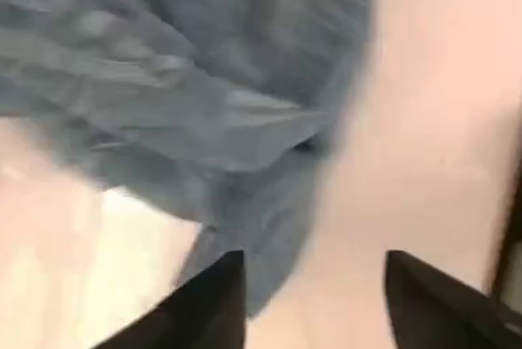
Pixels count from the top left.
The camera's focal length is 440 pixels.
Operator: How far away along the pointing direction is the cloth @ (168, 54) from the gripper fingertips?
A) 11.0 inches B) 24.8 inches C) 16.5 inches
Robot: A)
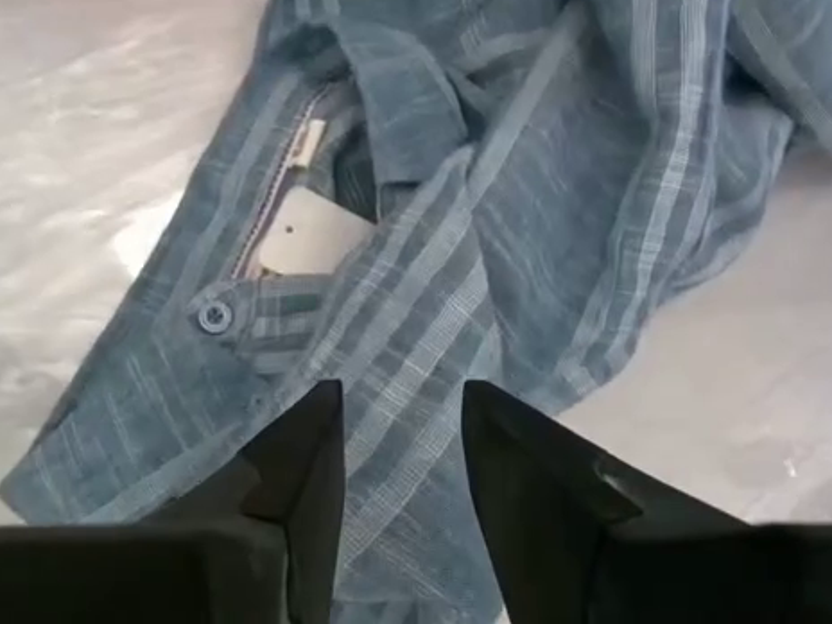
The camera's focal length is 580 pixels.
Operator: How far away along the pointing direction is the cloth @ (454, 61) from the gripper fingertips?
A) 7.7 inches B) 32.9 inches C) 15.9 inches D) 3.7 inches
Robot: A)
